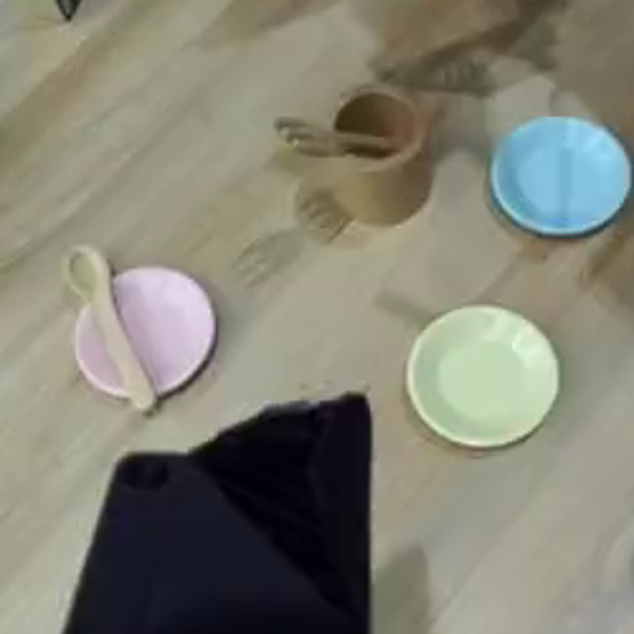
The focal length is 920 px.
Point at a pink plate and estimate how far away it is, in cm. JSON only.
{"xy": [163, 303], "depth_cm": 52.7}
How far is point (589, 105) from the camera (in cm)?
55.9
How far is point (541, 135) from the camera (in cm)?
54.4
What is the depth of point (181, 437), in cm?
50.1
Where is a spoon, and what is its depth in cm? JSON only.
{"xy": [84, 265], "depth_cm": 54.7}
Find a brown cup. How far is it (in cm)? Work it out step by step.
Position in the image: (384, 183)
Edge pixels: (382, 87), (382, 224)
Span in pixels = 224 − 87 = 137 px
Physical span ≈ 7.5 cm
Distance = focal length × physical span ÷ span in pixels = 920 × 7.5 ÷ 137 = 50.4 cm
